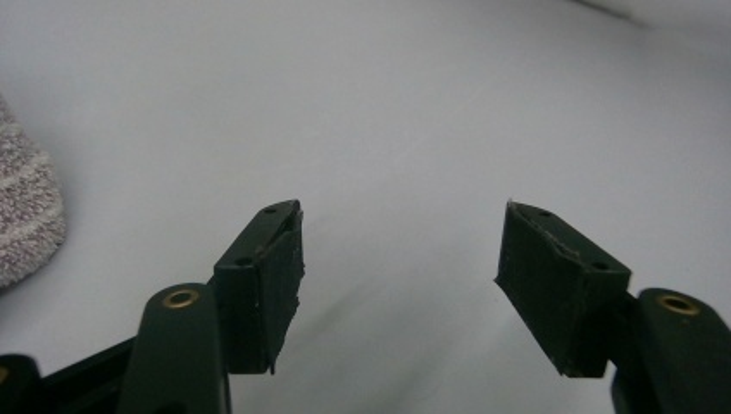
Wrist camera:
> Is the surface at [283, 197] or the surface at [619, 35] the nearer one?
surface at [283, 197]
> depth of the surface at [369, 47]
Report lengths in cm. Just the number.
22.0
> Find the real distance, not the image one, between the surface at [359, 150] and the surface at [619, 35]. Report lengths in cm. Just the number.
23.1
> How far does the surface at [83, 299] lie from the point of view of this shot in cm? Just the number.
11.5
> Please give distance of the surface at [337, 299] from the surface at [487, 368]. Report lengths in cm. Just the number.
5.2
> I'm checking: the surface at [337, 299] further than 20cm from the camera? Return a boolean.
false
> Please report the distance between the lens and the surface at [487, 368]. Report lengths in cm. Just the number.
11.5
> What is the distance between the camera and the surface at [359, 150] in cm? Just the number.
16.7
